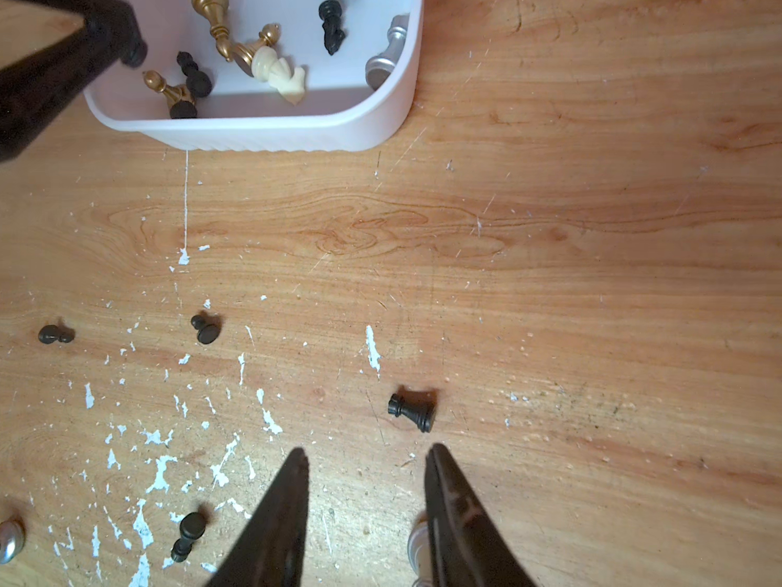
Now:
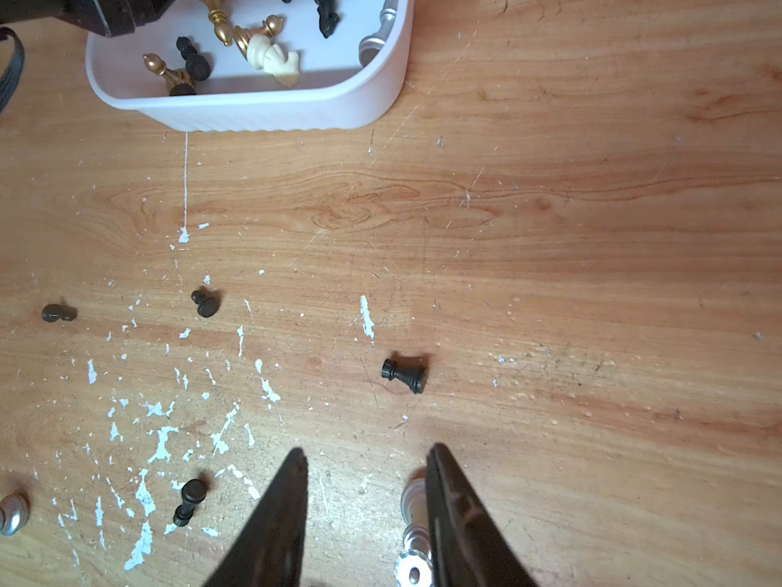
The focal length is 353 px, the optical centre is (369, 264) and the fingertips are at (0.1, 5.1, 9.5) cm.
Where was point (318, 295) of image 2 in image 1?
[322, 324]
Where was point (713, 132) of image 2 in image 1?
[740, 162]
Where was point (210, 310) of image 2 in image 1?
[211, 337]
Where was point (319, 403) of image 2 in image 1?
[323, 436]
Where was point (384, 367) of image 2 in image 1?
[391, 402]
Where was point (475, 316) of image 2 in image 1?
[486, 351]
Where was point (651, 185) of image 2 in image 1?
[673, 218]
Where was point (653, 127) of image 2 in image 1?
[676, 156]
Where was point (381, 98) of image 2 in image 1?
[389, 121]
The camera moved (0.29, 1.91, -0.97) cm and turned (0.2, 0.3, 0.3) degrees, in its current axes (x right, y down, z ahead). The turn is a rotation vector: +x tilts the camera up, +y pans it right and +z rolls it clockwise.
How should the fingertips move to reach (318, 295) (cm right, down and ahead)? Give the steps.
Match in image 1: (322, 324)
Lens distortion: small, but non-square pixels can throw off triangulation
Estimated depth ≈ 26.3 cm
Right of the camera = (x − centre x) × depth ÷ focal length = (318 − 369) × 26.3 ÷ 353 = -3.8 cm
Down from the camera = (y − centre y) × depth ÷ focal length = (295 − 264) × 26.3 ÷ 353 = 2.3 cm
From the fingertips = (right, down, depth) − fingertips = (-3.8, 2.3, 26.3) − (0.1, 5.1, 9.5) = (-3.9, -2.8, 16.8) cm
Would closing now pinch that exact spot? no
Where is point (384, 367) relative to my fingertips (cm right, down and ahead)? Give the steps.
Match in image 1: (391, 402)
Lens distortion: small
Without the rotation = (391, 402) rotated by (-0.2, -0.3, -0.3) degrees = (390, 403)
Parallax in y = 403 − 367 = 36 px
Pixels from centre = 403 − 264 = 139 px
Depth = (focal length × move down − pixels from centre × move ahead) ÷ parallax = (353 × 1.91 − 139 × (-0.97)) ÷ 36 = (674.23 − (-134.83)) ÷ 36 = 809.06 ÷ 36 = 22.5 cm
Right of the camera ≈ 1.0 cm
Down from the camera ≈ 6.1 cm
From the fingertips = (right, down, depth) − fingertips = (1.0, 6.1, 22.5) − (0.1, 5.1, 9.5) = (0.9, 1.0, 13.0) cm
Would closing now pinch that exact spot? no
